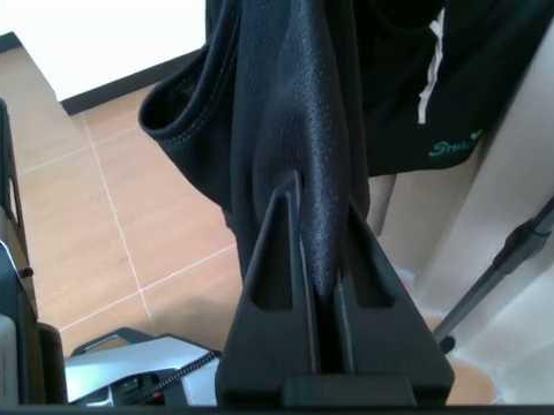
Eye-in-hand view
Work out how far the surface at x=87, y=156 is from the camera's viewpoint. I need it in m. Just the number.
1.62
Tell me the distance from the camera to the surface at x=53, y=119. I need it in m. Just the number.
1.78
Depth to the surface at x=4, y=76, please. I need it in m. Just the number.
2.06
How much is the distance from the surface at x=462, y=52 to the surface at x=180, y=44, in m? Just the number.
1.71
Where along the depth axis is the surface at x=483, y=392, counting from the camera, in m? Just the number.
1.00
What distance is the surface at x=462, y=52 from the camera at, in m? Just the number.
0.47
